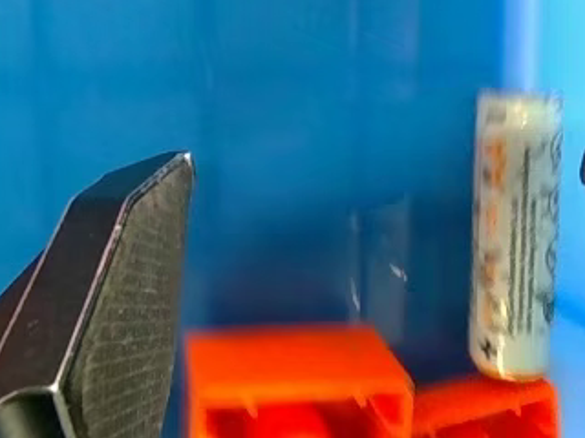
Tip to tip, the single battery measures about 5 cm.
